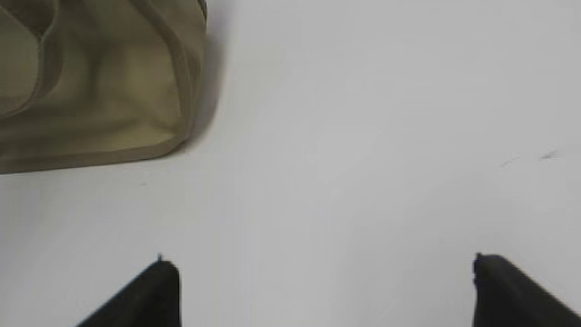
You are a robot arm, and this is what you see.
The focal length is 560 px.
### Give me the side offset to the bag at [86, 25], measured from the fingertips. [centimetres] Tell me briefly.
Should be 15.2 cm to the left.

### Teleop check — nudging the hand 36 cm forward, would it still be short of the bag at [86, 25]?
nope

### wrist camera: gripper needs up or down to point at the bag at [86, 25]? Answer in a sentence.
I'd say up.

